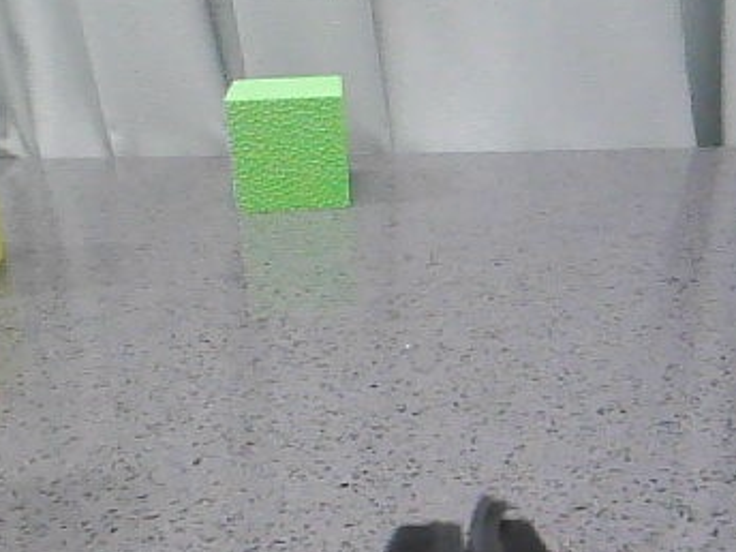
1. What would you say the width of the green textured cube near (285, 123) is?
Approx. 2.4 inches.
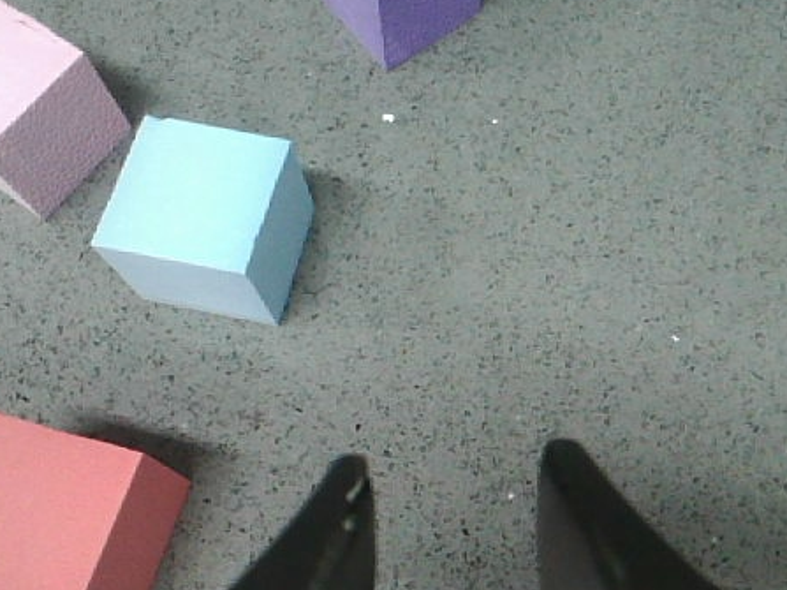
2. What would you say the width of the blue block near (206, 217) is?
Approx. 3.2 inches.
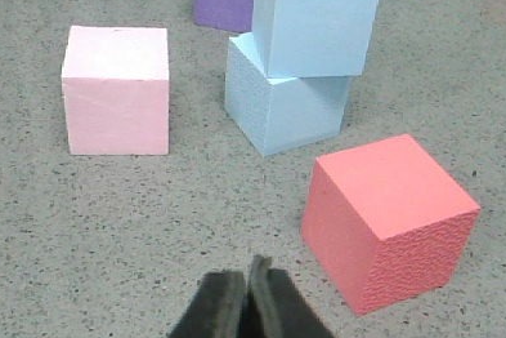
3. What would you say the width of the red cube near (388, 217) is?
Approx. 3.5 inches.
